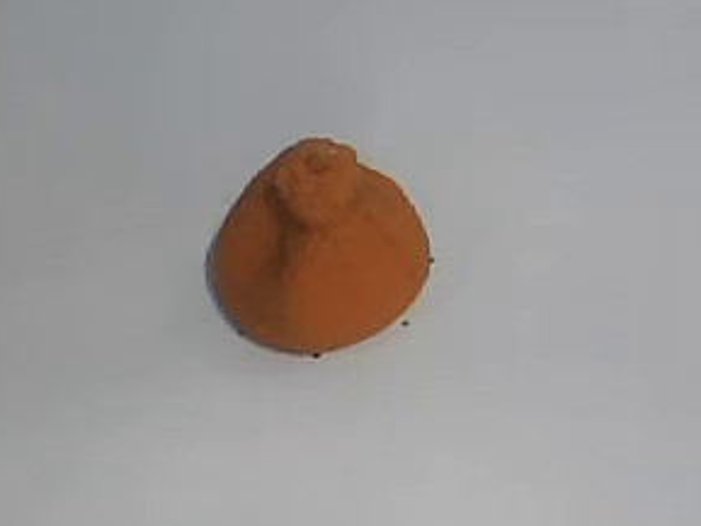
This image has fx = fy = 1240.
What's the distance to the point at 217,229 from the camera position?
1. 42.3 inches
2. 85.7 inches
3. 20.9 inches
3
distance from camera to the point at 100,524?
1. 23.6 inches
2. 33.3 inches
3. 16.7 inches
3
If you stretched a string from the point at 100,524 straight to the point at 665,103, how long would it be?
1. 20.9 inches
2. 12.8 inches
2
More than 42 inches between the camera and the point at 382,95?
1. No
2. Yes
1
